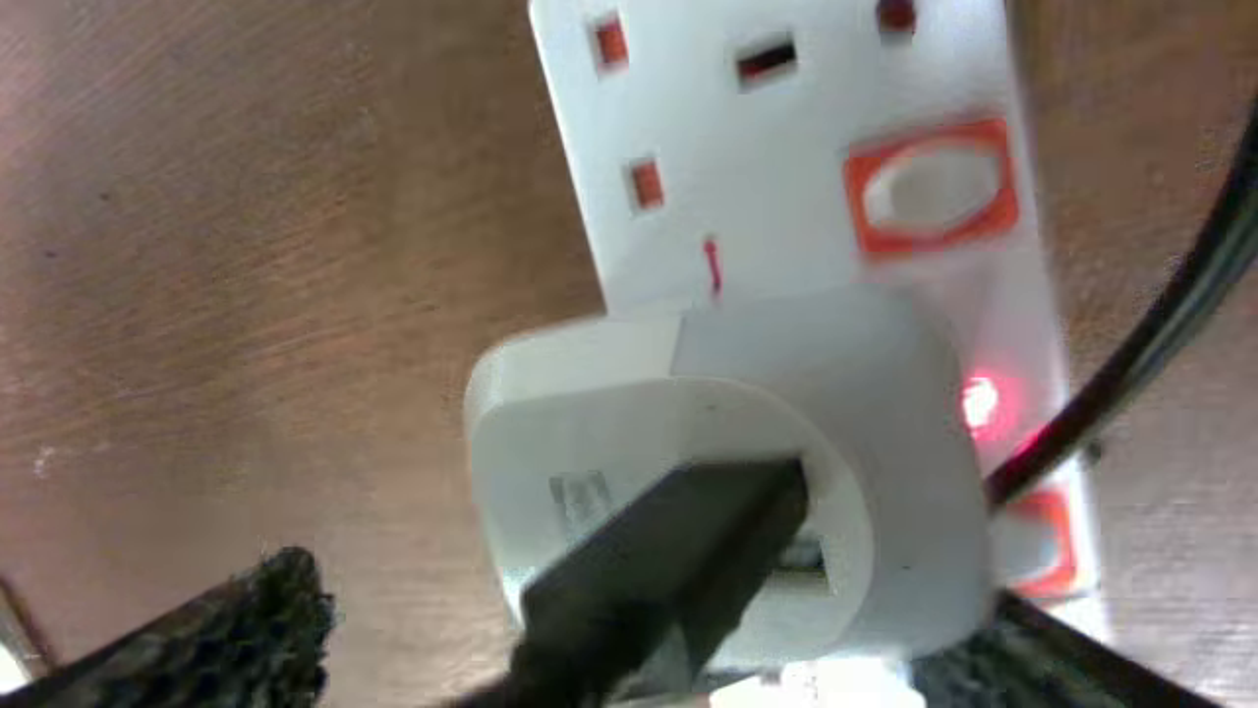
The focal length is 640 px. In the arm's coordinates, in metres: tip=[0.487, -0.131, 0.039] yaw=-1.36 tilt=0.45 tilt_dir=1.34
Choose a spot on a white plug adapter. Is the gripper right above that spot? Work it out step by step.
White plug adapter: pixel (865, 433)
Spot straight below the gripper: (713, 465)
Gap right in the image ≈ 0.031 m
Gap up in the image ≈ 0.032 m
Image right, in the arm's axes = (cos(yaw), sin(yaw)) = (cos(-1.36), sin(-1.36)) = (0.209, -0.978)
Image up, in the arm's axes = (-sin(yaw), cos(yaw)) = (0.978, 0.209)
Move = gap right × image right + gap up × image up = 0.031 × (0.209, -0.978) + 0.032 × (0.978, 0.209) = (0.038, -0.024) m
Goal = tip + move = (0.487, -0.131) + (0.038, -0.024) = (0.525, -0.155) m
Distance to move = √(0.038² + (-0.024)²) = 0.045 m
Lined up (within 0.02 m)? 0.045 ≥ 0.02, so no
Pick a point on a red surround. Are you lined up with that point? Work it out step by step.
Red surround: pixel (1001, 209)
Spot straight below the gripper: (713, 465)
Gap right in the image ≈ 0.045 m
Gap up in the image ≈ 0.055 m
Image right, in the arm's axes = (cos(yaw), sin(yaw)) = (cos(-1.36), sin(-1.36)) = (0.209, -0.978)
Image up, in the arm's axes = (-sin(yaw), cos(yaw)) = (0.978, 0.209)
Move = gap right × image right + gap up × image up = 0.045 × (0.209, -0.978) + 0.055 × (0.978, 0.209) = (0.063, -0.033) m
Goal = tip + move = (0.487, -0.131) + (0.063, -0.033) = (0.550, -0.164) m
Distance to move = √(0.063² + (-0.033)²) = 0.071 m
Lined up (within 0.02 m)? 0.071 ≥ 0.02, so no
